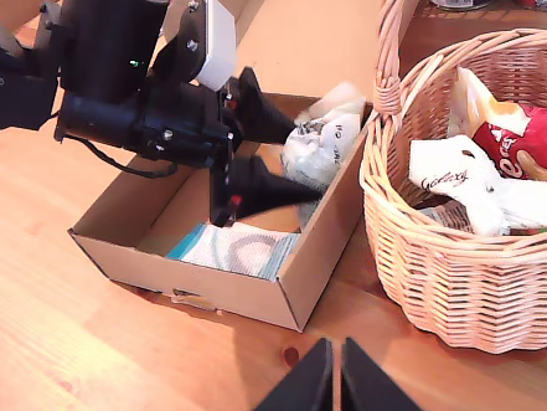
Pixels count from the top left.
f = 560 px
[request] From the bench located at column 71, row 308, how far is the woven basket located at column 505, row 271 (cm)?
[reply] 37 cm
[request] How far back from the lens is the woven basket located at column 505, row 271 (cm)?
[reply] 29 cm
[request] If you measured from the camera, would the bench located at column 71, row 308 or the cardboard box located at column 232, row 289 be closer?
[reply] The cardboard box
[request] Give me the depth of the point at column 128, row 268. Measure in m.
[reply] 0.47 m
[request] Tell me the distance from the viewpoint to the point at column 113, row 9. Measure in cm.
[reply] 35 cm
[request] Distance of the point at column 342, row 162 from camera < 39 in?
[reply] Yes
